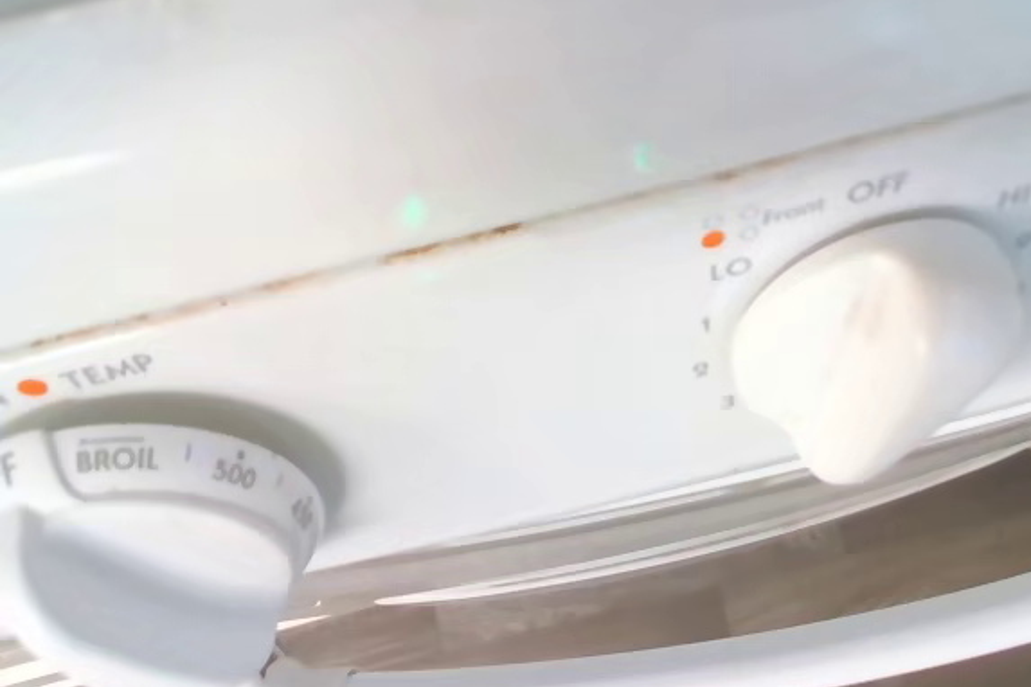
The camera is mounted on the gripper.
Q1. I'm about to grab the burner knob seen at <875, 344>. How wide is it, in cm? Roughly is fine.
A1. 5 cm.

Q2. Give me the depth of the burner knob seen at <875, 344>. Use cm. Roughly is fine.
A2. 17 cm.

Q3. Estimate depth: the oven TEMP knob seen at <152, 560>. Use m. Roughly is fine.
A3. 0.17 m.

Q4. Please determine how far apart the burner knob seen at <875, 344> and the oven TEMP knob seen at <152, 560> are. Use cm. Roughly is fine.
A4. 12 cm.

